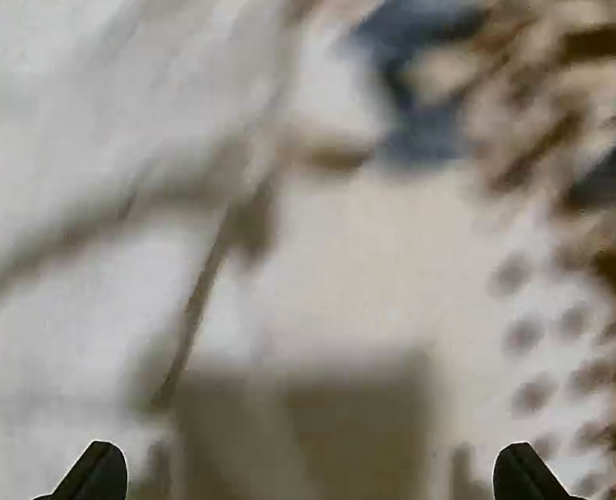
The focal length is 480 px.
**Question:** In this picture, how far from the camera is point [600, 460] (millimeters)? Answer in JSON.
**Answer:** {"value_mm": 117}

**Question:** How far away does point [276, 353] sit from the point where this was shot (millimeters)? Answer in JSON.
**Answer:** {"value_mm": 131}

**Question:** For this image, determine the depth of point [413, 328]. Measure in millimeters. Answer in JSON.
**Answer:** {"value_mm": 129}

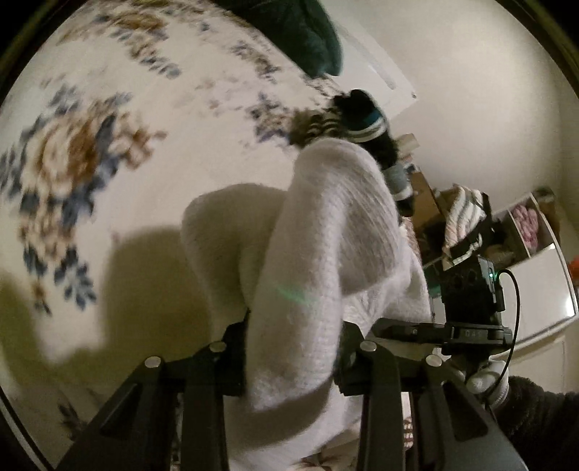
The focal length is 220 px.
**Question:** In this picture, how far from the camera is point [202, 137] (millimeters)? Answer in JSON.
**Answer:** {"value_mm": 258}

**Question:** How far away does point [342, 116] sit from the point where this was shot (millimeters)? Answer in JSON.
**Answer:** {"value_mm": 410}

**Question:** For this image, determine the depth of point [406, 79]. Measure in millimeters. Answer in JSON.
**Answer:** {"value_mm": 1140}

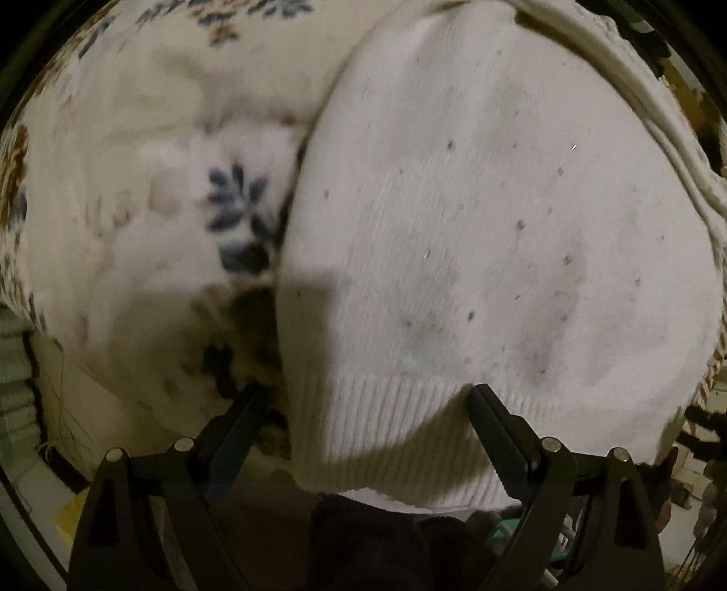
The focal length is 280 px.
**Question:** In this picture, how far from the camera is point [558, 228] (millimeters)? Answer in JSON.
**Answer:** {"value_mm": 111}

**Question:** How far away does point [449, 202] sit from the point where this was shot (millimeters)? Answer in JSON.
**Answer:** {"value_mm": 103}

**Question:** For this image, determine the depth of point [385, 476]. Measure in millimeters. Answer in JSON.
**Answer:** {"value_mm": 104}

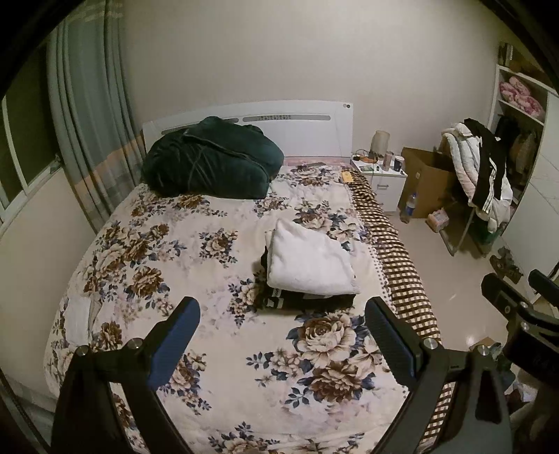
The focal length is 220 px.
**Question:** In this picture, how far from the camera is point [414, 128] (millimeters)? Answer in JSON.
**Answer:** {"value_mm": 1511}

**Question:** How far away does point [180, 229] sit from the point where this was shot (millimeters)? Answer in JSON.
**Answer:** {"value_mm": 1004}

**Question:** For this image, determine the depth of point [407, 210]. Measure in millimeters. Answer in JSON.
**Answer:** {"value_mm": 1689}

